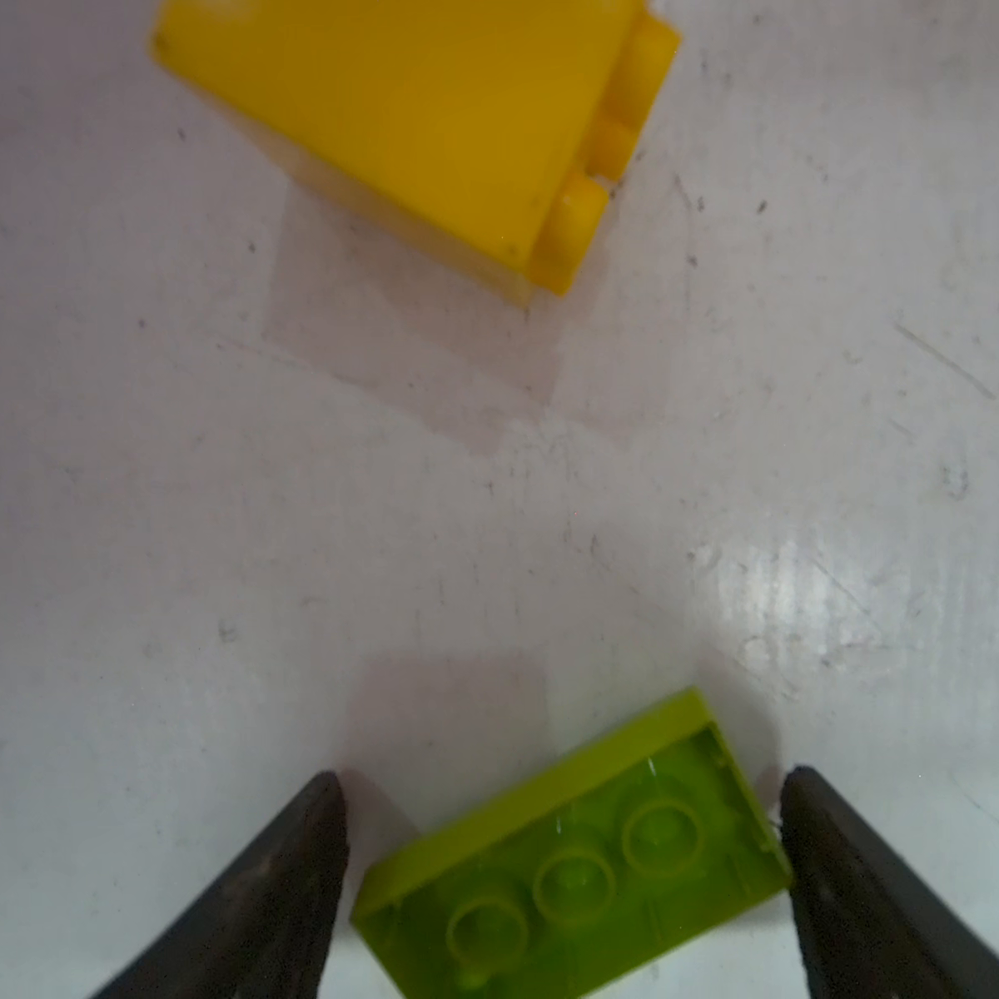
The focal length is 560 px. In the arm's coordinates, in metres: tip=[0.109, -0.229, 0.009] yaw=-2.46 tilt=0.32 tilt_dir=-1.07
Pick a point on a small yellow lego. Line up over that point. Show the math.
Small yellow lego: at (453, 116)
Where the gripper would land: (550, 813)
Offset right in the picture ≈ -0.011 m
Offset up in the picture ≈ 0.090 m
Picture right, in the arm's axes = (cos(yaw), sin(yaw)) = (cos(-2.46), sin(-2.46)) = (-0.777, -0.630)
Picture up, in the arm's axes = (-sin(yaw), cos(yaw)) = (0.630, -0.777)
Move = offset right × picture right + offset up × picture up = -0.011 × (-0.777, -0.630) + 0.090 × (0.630, -0.777) = (0.065, -0.063) m
New position = tip + move = (0.109, -0.229) + (0.065, -0.063) = (0.174, -0.292) m
Length of the move = √(0.065² + (-0.063)²) = 0.091 m
Lined up already (within 0.02 m)? 0.091 ≥ 0.02, so no
